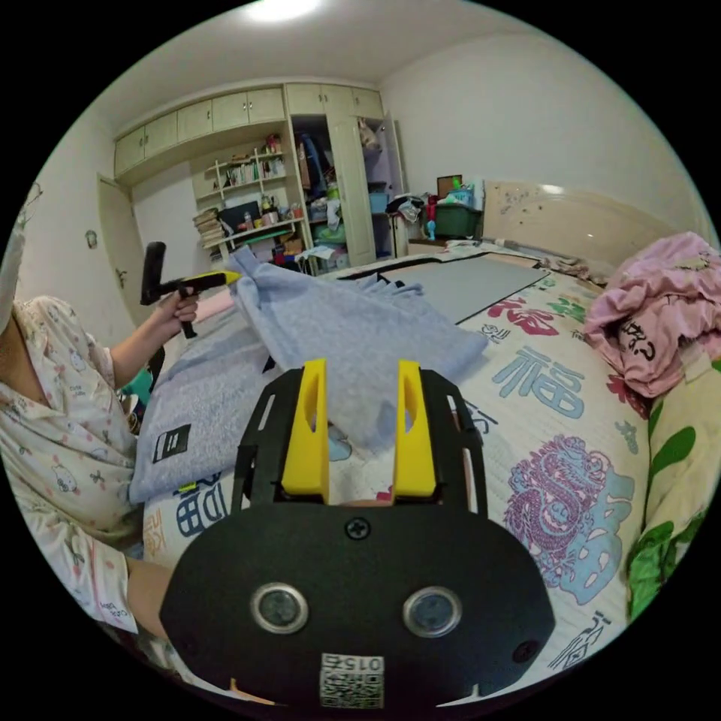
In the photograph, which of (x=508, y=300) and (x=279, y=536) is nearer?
(x=279, y=536)

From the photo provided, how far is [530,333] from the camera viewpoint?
1.141ft

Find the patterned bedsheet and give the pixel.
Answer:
(556, 420)

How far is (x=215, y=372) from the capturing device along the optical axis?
35.1cm

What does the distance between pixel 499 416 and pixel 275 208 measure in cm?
310.4

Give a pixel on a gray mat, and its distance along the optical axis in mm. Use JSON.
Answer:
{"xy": [466, 285], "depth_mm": 600}

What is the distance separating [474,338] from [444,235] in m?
1.961

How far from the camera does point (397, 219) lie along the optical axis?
2018 millimetres

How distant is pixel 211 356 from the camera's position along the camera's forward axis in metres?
0.407

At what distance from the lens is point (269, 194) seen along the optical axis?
2164 millimetres

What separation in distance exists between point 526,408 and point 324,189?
299.4cm

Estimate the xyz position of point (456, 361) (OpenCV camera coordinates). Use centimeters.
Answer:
(13.5, -0.8, 28.4)

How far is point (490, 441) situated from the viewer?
0.196m

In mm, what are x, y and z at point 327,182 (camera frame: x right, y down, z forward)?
(-426, -2318, 2051)

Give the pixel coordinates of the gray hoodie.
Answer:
[360, 323]

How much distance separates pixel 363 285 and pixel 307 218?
2.214m

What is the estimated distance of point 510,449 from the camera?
18.2cm

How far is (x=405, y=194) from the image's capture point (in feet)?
6.271

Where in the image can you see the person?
(61, 405)

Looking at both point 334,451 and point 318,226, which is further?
point 318,226

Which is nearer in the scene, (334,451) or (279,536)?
(279,536)
